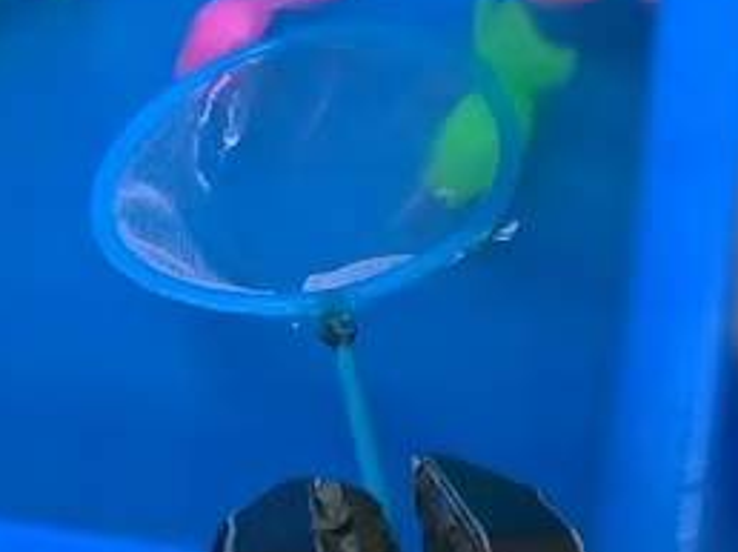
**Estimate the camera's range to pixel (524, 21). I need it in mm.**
Close to 198 mm.

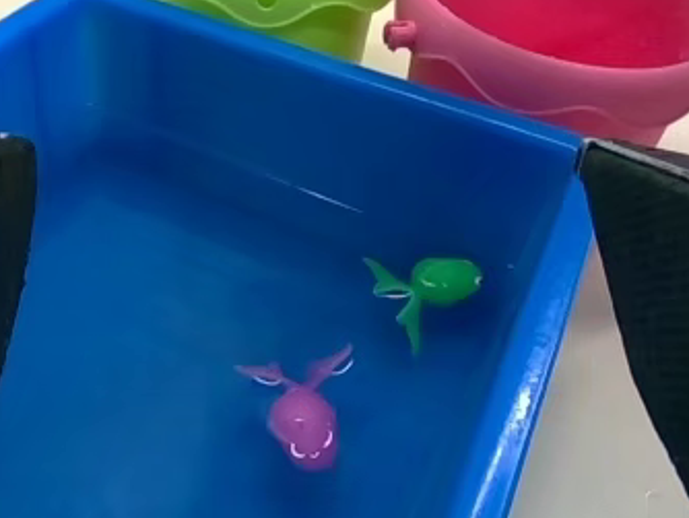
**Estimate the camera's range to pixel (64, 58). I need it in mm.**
Close to 294 mm.

